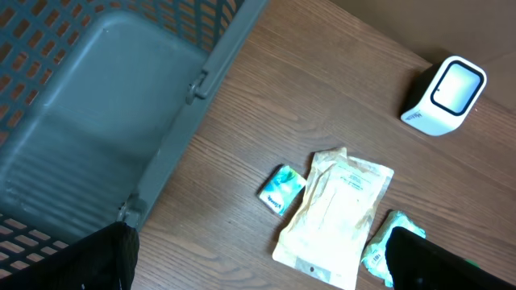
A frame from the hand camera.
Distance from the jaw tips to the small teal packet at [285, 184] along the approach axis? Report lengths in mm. 295 millimeters.
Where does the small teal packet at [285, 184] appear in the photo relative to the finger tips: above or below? Above.
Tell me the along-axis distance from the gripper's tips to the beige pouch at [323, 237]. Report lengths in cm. 25.4 centimeters.
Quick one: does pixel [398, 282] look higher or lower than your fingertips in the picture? Lower.
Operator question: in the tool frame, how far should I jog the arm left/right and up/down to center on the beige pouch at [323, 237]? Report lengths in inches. Right: 4.3 inches; down: 10.1 inches.
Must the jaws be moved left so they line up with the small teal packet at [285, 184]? No.
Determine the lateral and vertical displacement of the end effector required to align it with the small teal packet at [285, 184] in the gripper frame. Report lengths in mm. Right: 45 millimeters; down: 180 millimeters.
